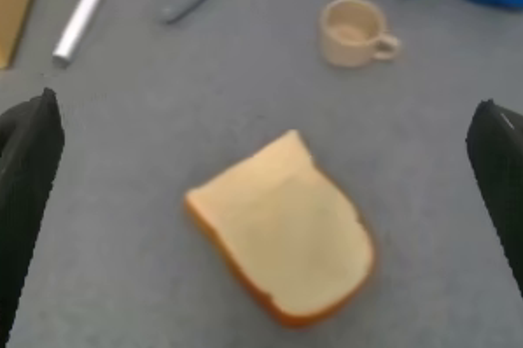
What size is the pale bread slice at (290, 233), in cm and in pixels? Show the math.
True span ≈ 13.1 cm
Endpoints: (237, 163), (342, 303)
Apparent span = sqrt((342 - 237)^2 + (303 - 163)^2) = 175 px
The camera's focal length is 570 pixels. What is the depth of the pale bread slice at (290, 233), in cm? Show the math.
Distance = focal length * true span / apparent span = 570 * 13.1 / 175 = 42.7 cm
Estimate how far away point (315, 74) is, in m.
0.518
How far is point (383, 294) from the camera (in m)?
0.426
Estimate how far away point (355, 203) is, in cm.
46.0
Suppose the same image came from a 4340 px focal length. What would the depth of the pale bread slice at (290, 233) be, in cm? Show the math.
Distance = focal length * true span / apparent span = 4340 * 13.1 / 175 = 324.9 cm
